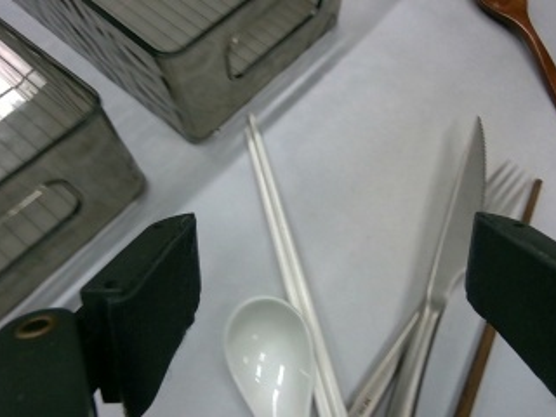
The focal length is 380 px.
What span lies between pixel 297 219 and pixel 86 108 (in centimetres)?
12.2

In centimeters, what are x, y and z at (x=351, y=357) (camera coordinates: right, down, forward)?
(3.9, 7.9, 19.6)

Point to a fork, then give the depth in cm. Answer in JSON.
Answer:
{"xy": [504, 186], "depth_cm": 23.3}

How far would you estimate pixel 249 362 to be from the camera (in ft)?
0.636

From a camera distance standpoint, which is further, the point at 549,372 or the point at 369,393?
the point at 369,393

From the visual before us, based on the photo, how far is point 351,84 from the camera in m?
0.262

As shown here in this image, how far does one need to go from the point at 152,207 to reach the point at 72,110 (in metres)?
0.083

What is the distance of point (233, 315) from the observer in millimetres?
185

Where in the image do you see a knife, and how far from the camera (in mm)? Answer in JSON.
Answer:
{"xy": [461, 209], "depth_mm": 209}

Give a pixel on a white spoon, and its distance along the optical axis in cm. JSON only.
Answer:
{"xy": [271, 357], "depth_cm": 19.5}

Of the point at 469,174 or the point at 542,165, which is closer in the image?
the point at 469,174

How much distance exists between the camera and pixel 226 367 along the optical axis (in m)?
0.195

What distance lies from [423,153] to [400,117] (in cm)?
3.1

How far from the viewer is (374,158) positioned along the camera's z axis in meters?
0.240

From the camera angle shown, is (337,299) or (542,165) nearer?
(337,299)

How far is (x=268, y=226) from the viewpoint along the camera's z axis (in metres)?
0.223

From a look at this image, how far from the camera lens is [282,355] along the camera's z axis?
19.5cm

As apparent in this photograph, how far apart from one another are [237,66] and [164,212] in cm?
9.4

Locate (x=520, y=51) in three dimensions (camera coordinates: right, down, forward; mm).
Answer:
(186, -121, 276)

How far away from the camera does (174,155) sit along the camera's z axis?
240 millimetres
